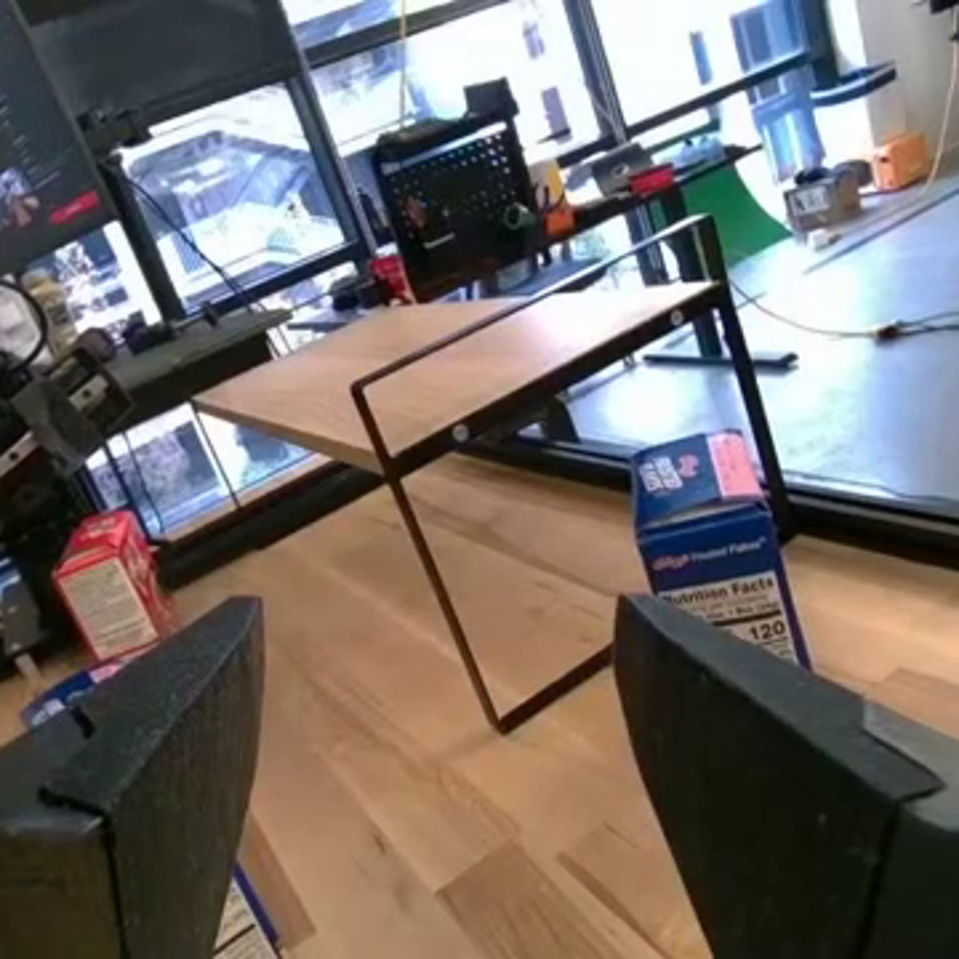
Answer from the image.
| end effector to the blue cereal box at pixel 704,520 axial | 0.15 m |
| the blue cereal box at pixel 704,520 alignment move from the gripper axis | 0.09 m to the right and 0.05 m down |
